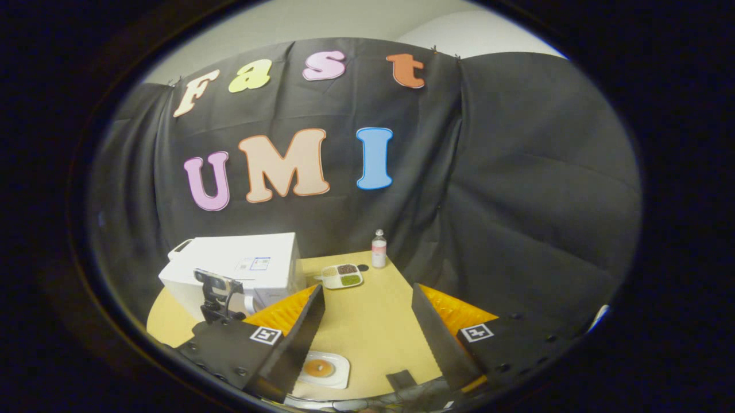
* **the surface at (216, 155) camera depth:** 54.9 centimetres.
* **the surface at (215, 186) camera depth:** 58.9 centimetres.
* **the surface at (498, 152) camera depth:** 55.4 centimetres.
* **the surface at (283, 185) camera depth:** 68.2 centimetres.
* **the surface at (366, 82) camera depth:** 63.0 centimetres.
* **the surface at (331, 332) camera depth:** 40.7 centimetres.
